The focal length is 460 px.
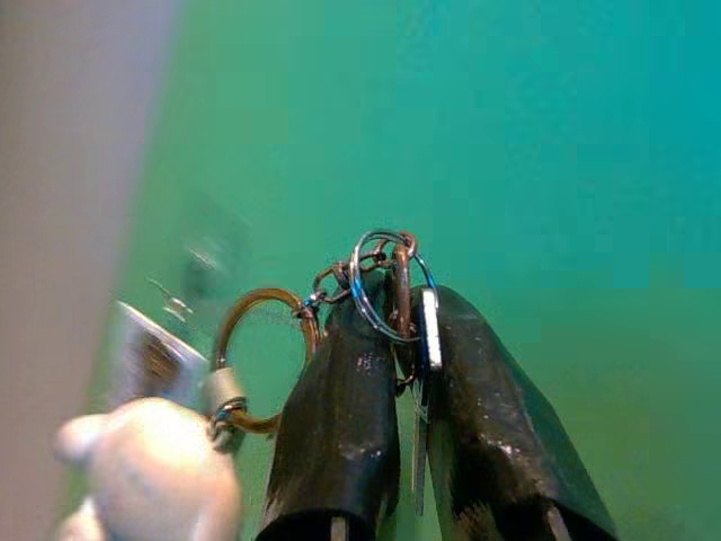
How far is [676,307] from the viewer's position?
0.295 ft

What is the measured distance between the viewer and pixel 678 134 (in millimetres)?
94

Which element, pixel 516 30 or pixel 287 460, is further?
pixel 516 30

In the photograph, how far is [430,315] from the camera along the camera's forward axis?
0.272 feet

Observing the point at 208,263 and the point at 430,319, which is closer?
the point at 430,319

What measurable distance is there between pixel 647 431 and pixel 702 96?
68 mm

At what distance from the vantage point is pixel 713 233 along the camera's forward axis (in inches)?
3.47

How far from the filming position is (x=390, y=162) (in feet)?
0.47

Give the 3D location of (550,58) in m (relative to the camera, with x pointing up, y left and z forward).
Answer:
(0.052, -0.047, 0.112)

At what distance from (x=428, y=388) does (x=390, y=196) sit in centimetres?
7.5

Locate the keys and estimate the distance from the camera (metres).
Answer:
(389, 299), 0.091 metres

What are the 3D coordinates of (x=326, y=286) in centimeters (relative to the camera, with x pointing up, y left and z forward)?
(-0.6, 1.1, 14.0)

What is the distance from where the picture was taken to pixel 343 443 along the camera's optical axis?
0.06 m

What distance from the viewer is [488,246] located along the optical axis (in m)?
0.12

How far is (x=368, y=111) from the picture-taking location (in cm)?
15.0

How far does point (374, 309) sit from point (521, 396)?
0.102 feet

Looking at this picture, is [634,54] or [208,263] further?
[208,263]

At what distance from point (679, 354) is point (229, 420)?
0.11m
